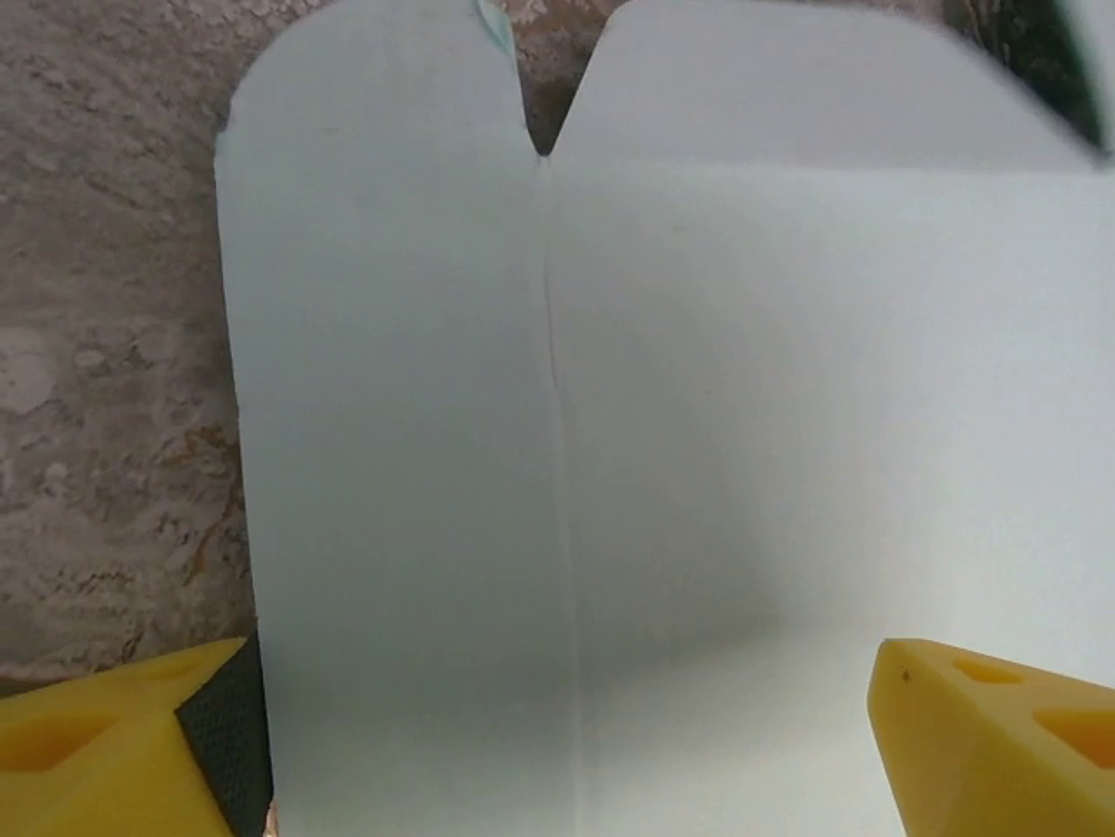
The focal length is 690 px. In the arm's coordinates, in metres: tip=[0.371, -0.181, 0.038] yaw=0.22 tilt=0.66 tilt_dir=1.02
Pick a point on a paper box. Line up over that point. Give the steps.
Paper box: pixel (655, 417)
Where the gripper would land: (531, 647)
Gap right in the image ≈ 0.021 m
Gap up in the image ≈ 0.036 m
Image right, in the arm's axes = (cos(yaw), sin(yaw)) = (cos(0.22), sin(0.22)) = (0.976, 0.218)
Image up, in the arm's axes = (-sin(yaw), cos(yaw)) = (-0.218, 0.976)
Move = gap right × image right + gap up × image up = 0.021 × (0.976, 0.218) + 0.036 × (-0.218, 0.976) = (0.013, 0.040) m
Target = tip + move = (0.371, -0.181) + (0.013, 0.040) = (0.384, -0.141) m
Distance to move = √(0.013² + 0.040²) = 0.042 m
Already lined up (within 0.02 m)? 0.042 ≥ 0.02, so no
